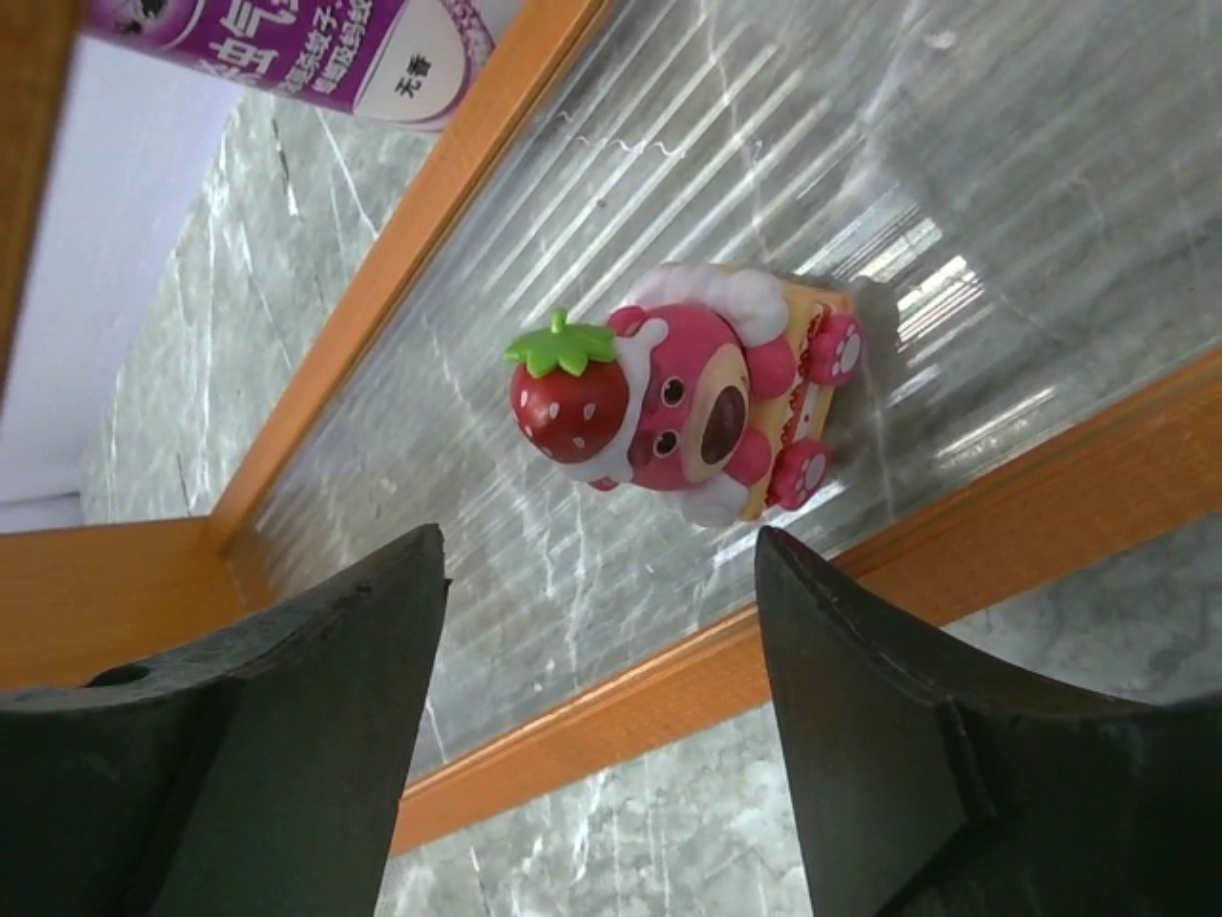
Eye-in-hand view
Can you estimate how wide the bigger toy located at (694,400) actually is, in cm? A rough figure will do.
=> Best guess: 4 cm.
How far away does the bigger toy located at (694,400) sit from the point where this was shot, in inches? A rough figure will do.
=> Estimated at 5 in.
